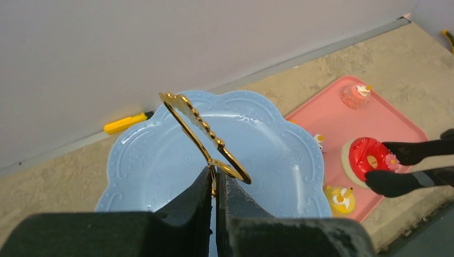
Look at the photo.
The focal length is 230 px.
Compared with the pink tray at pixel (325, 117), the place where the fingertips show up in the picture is lower.
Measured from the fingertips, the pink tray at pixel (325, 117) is 39.4 cm away.
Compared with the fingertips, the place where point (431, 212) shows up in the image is lower.
